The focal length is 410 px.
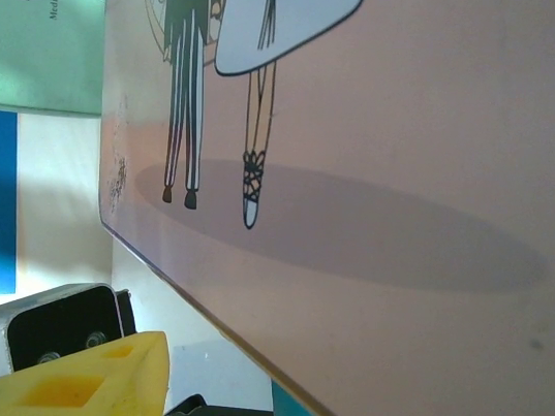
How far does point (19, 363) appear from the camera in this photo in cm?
12.9

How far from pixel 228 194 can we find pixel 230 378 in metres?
0.22

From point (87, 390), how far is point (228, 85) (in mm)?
60

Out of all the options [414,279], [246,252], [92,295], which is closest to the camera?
[414,279]

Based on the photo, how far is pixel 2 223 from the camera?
21.73 inches

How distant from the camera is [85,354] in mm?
75

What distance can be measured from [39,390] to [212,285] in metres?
0.03

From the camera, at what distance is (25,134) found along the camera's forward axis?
55.2 cm

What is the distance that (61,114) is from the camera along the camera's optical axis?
17.41 inches

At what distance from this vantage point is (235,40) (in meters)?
0.07

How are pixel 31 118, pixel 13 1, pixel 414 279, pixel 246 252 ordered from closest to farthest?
1. pixel 414 279
2. pixel 246 252
3. pixel 13 1
4. pixel 31 118

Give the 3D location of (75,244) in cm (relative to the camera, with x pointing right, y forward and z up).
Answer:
(-31.2, 61.2, -5.6)

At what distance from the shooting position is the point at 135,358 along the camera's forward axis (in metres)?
0.07

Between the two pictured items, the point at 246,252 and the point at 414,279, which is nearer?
the point at 414,279

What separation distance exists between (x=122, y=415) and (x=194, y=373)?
262mm

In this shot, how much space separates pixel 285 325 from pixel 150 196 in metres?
0.07

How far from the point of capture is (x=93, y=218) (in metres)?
0.62

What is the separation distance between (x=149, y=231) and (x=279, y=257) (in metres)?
0.06

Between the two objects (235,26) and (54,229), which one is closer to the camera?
(235,26)

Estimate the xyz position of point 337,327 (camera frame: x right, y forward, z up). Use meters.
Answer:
(0.006, 0.044, -0.013)

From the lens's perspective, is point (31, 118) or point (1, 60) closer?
point (1, 60)

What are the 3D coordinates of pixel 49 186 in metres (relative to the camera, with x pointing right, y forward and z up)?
(-0.336, 0.579, 0.032)

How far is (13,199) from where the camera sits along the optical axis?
0.56 metres
